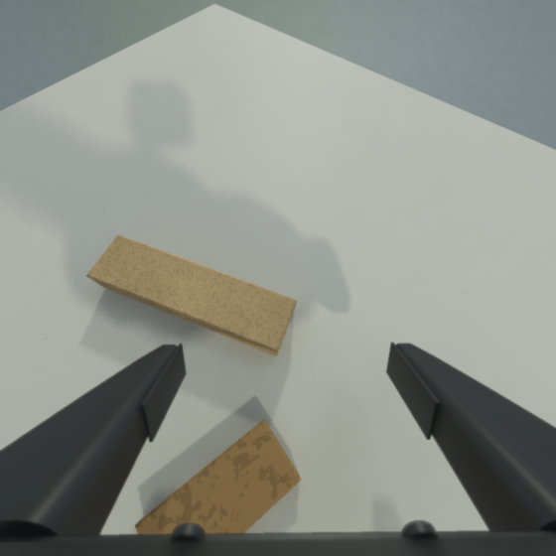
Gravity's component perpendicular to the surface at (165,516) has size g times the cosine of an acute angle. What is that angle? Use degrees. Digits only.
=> 0
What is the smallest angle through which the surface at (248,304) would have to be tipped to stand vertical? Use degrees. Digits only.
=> 90
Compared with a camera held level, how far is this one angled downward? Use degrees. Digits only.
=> 65
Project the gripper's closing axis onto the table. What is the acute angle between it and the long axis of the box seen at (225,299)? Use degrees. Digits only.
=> 21
